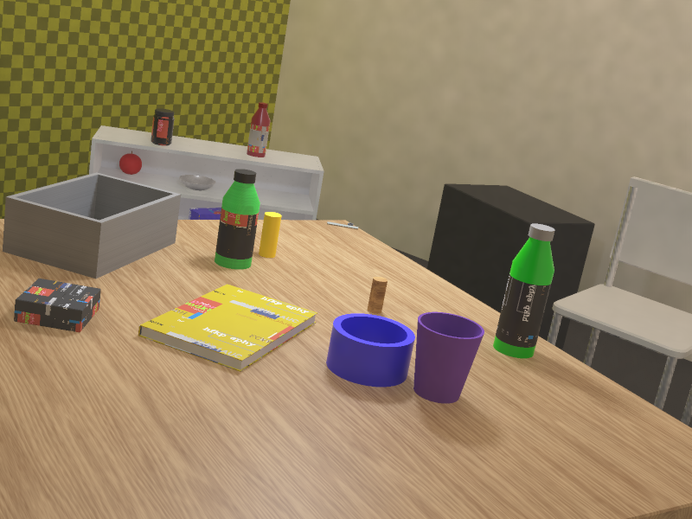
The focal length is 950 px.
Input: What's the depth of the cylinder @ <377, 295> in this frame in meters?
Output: approximately 1.24 m
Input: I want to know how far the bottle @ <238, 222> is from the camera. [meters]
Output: approximately 1.30 m
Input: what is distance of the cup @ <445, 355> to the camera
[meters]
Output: approximately 1.00 m
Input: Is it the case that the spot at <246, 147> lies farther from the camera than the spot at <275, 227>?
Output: yes
